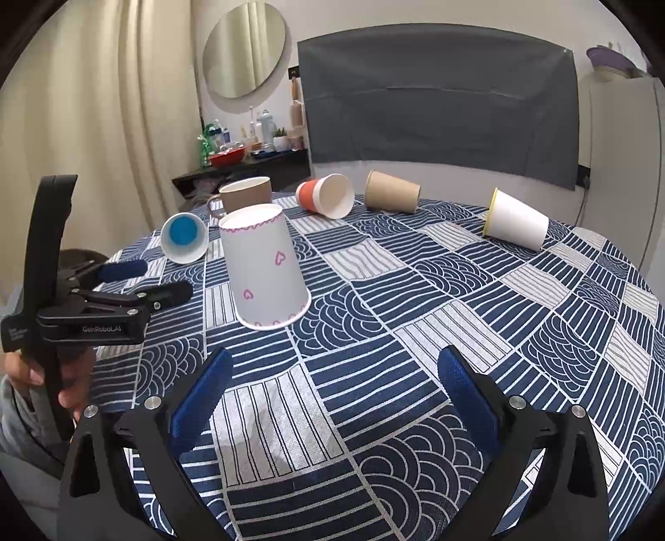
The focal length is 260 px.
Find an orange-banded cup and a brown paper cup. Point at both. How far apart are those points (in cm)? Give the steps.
Orange-banded cup: at (328, 196), depth: about 40.5 cm
Brown paper cup: at (386, 192), depth: about 40.1 cm
Gap across the image: about 9.6 cm
Depth gap = 40.5 - 40.1 = 0.4 cm
Distance = sqrt(gap across the image^2 + depth gap^2) = sqrt(9.6^2 + 0.4^2) = 9.6 cm
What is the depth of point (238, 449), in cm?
12.3
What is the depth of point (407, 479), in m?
0.10
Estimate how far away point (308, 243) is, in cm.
35.3
